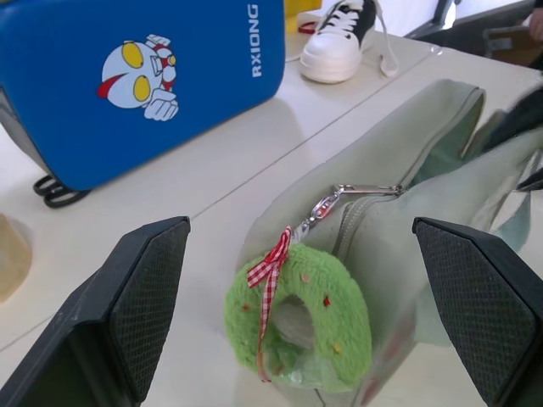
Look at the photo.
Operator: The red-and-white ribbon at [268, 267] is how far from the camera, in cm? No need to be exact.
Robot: 14 cm
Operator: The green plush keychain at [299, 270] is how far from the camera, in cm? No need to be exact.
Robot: 13 cm
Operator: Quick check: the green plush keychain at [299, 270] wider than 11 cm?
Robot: no
